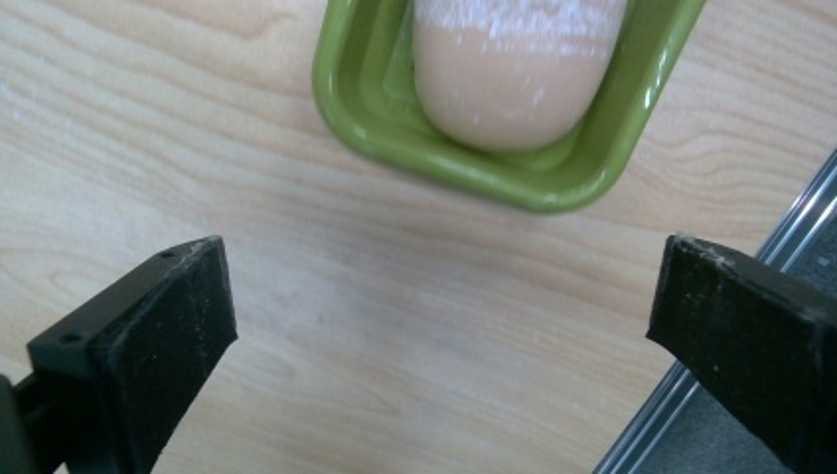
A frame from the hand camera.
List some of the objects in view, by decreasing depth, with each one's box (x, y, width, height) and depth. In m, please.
- green tray: [314, 0, 391, 213]; 0.118 m
- beige rounded object: [413, 0, 213, 152]; 0.106 m

